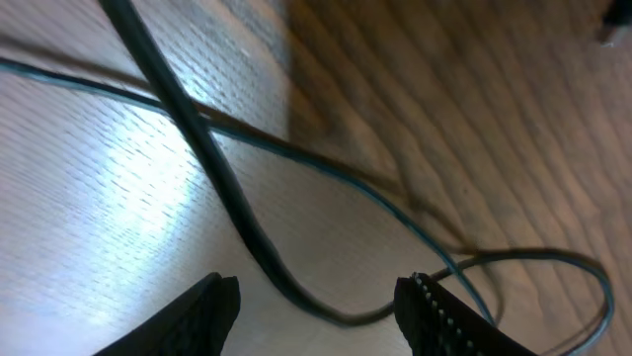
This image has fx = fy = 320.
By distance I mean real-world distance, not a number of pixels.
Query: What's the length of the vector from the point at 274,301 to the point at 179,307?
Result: 12.9 cm
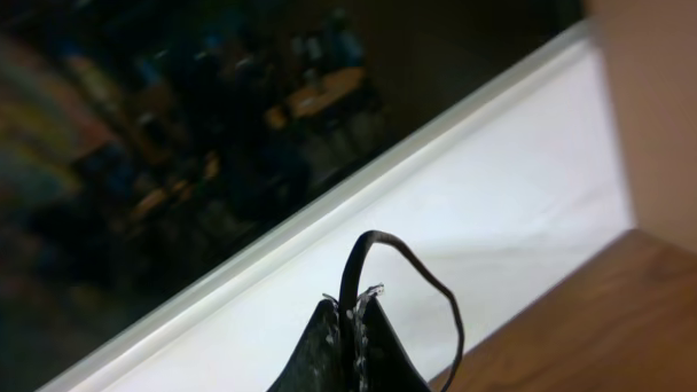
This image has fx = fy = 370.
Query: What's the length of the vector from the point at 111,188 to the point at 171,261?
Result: 56.5 cm
